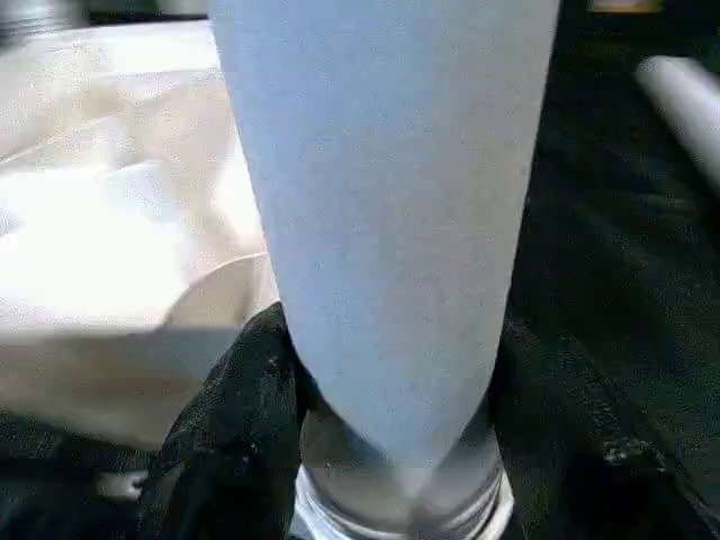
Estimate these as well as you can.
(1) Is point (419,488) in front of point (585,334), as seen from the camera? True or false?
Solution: true
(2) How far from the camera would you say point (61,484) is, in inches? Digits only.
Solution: 6.4
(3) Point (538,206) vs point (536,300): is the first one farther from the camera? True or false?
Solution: true
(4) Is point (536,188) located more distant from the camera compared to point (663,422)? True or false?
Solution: true
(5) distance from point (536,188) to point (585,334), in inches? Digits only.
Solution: 5.4
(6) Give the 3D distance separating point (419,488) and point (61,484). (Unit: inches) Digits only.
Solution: 5.8
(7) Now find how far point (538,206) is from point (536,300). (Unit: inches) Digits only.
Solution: 3.7
